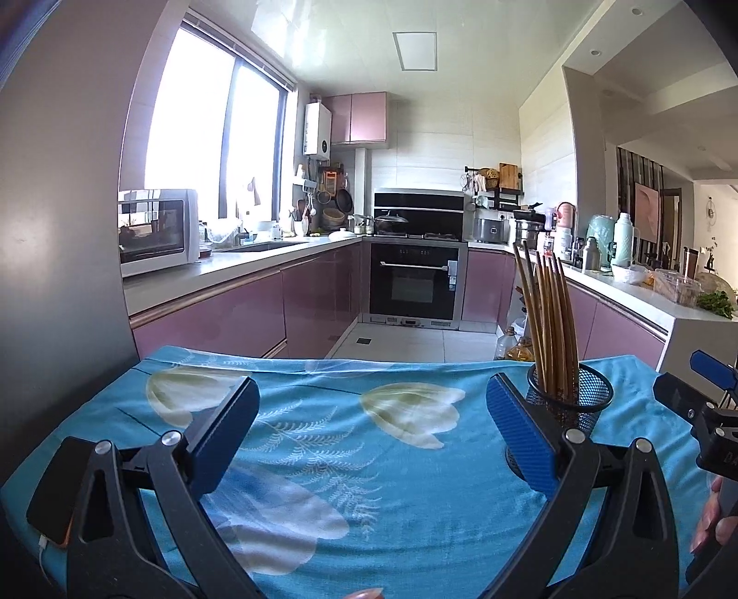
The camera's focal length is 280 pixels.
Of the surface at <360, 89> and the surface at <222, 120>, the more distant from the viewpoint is the surface at <360, 89>.
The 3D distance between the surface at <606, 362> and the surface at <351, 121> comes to 9.4 feet.
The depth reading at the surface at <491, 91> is 6.6 feet.
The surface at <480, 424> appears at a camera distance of 1.0 feet.
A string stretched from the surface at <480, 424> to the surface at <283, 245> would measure 5.6 feet.
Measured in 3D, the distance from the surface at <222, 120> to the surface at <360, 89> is 5.0 feet.
